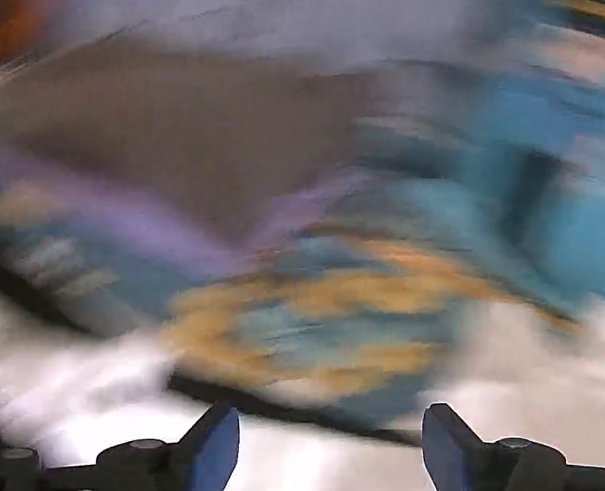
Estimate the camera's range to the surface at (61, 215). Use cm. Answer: 40 centimeters
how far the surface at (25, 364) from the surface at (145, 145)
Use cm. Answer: 15 centimeters
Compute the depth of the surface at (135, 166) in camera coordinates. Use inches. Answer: 13 inches
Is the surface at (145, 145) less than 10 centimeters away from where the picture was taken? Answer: no
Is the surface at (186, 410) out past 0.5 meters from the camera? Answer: no
